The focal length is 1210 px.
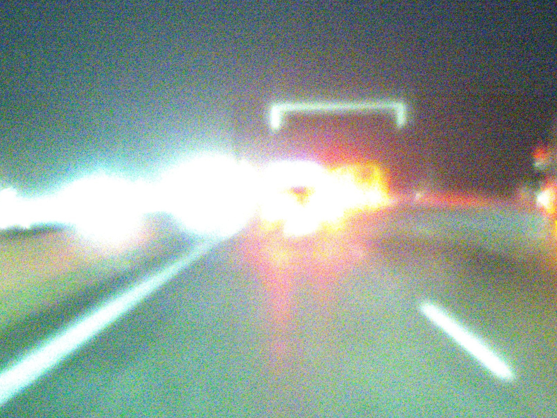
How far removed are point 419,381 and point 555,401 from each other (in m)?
1.20

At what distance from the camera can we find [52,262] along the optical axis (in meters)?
16.3

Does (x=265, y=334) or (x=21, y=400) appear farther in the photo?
(x=265, y=334)

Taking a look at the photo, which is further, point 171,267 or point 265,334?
point 171,267

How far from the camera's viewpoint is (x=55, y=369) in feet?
32.6

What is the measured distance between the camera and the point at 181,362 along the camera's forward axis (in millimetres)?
10141

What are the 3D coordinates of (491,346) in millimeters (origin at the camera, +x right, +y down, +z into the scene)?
(2012, 1288, 11350)

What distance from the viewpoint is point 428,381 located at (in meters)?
9.30

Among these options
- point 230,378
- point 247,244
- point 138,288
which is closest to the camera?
point 230,378

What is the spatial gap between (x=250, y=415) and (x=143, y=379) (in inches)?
70.9

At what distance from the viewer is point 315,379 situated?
9524 millimetres

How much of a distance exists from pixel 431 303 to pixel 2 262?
5492mm

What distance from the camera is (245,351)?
11.1 m

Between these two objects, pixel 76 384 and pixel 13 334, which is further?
pixel 13 334

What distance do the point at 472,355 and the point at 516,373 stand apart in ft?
4.30

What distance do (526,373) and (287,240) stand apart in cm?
2095

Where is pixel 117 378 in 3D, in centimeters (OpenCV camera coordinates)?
(-128, 133, 958)

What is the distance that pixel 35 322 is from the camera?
13228 mm

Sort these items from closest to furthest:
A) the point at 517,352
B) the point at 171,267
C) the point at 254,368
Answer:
the point at 254,368 < the point at 517,352 < the point at 171,267

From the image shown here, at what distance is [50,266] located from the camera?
15.9 metres

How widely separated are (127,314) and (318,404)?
662 centimetres

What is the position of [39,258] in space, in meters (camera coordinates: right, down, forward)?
(-3.05, 0.63, 15.40)

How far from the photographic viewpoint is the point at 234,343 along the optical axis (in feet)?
37.7
